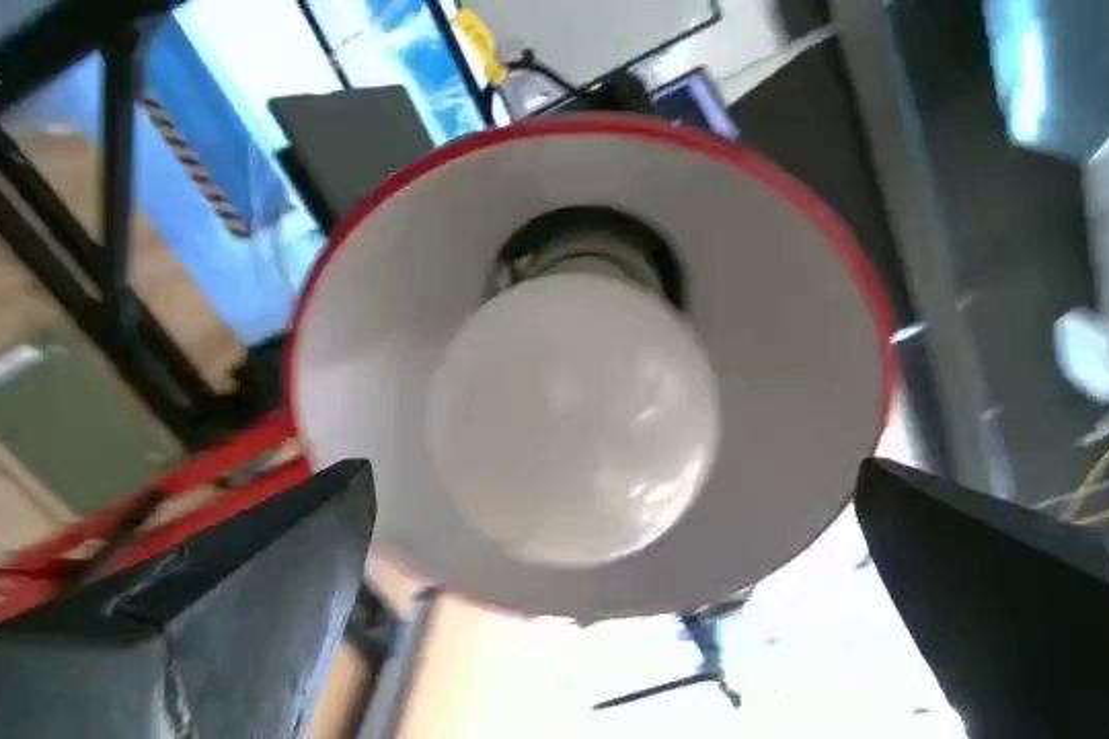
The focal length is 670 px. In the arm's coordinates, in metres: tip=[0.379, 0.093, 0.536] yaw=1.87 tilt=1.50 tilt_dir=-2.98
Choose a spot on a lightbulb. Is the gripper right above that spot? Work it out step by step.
Lightbulb: at (574, 391)
Spot straight below the gripper: left of the picture
Gap right in the picture ≈ -0.011 m (as if seen from straight overhead; perspective puts the point's pixel right of the landing spot)
Gap up in the picture ≈ 0.017 m
Picture right, in the arm's axes = (cos(yaw), sin(yaw)) = (cos(1.87), sin(1.87)) = (-0.295, 0.956)
Picture up, in the arm's axes = (-sin(yaw), cos(yaw)) = (-0.956, -0.295)
Move = gap right × picture right + gap up × picture up = -0.011 × (-0.295, 0.956) + 0.017 × (-0.956, -0.295) = (-0.013, -0.016) m
Goal = tip + move = (0.379, 0.093) + (-0.013, -0.016) = (0.366, 0.077) m
Distance to move = √((-0.013)² + (-0.016)²) = 0.021 m
Lined up (within 0.02 m)? 0.021 ≥ 0.02, so no
